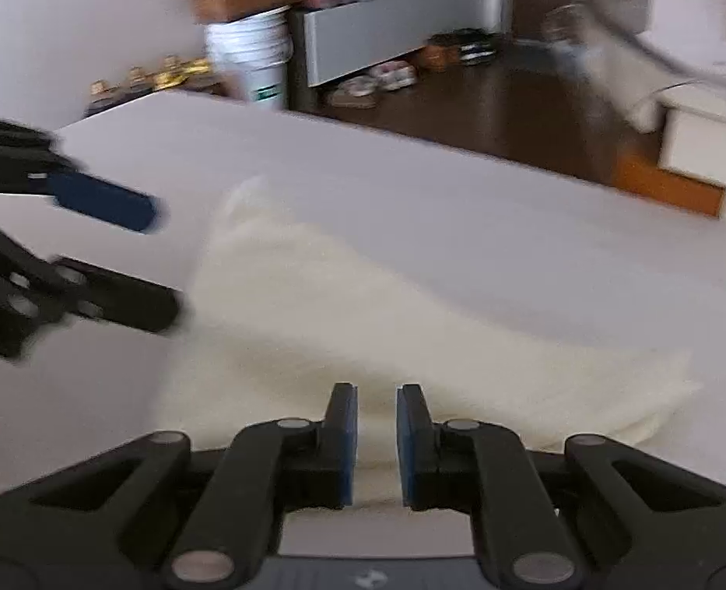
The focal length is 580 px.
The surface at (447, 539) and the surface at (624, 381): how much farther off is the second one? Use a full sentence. The depth gap between the surface at (447, 539) and the farther surface at (624, 381) is 3.6 cm.
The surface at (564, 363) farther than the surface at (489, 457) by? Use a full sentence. Compared with the surface at (489, 457), the surface at (564, 363) is farther from the lens by 13.2 cm.
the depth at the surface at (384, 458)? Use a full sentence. The picture puts the surface at (384, 458) at a depth of 18.8 cm.
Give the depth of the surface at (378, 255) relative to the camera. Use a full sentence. Measured from the camera, the surface at (378, 255) is 31.0 cm away.
